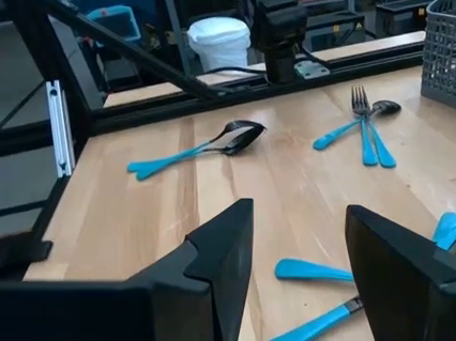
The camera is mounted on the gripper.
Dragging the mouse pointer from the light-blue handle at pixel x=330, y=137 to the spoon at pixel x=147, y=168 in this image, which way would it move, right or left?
Left.
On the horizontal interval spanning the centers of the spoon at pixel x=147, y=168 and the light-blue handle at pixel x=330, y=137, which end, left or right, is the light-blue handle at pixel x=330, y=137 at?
Right.
